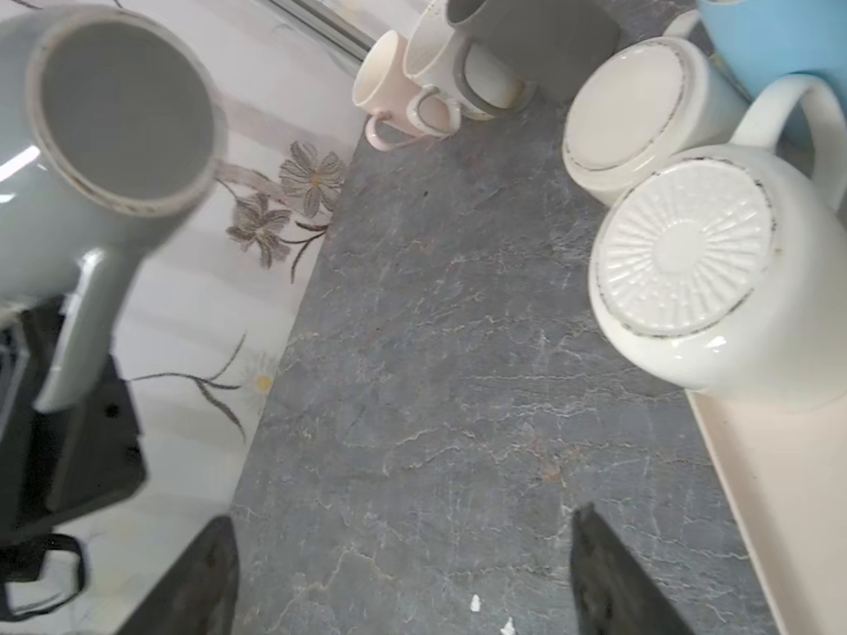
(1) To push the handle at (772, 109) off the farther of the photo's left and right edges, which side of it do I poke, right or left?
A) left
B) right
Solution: B)
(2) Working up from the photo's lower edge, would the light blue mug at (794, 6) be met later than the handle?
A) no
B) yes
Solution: B)
